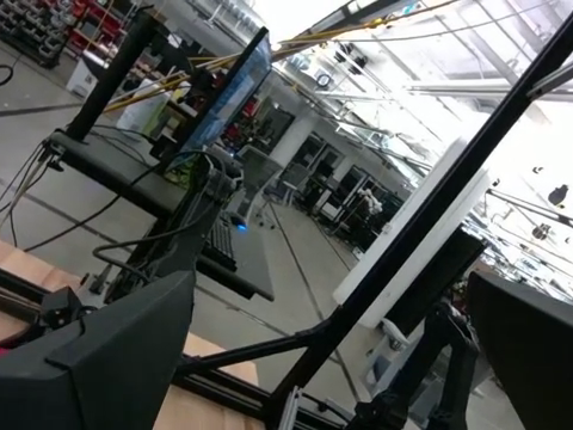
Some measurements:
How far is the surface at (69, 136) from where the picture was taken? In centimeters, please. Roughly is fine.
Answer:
106 centimeters.
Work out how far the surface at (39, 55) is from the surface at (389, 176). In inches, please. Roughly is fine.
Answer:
189 inches.
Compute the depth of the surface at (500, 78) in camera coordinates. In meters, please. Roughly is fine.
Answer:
3.98 meters.
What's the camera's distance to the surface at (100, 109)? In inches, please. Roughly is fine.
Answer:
42 inches.
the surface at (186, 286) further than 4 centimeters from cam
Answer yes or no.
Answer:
Yes.
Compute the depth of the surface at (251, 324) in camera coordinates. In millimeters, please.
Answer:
2966 millimeters.
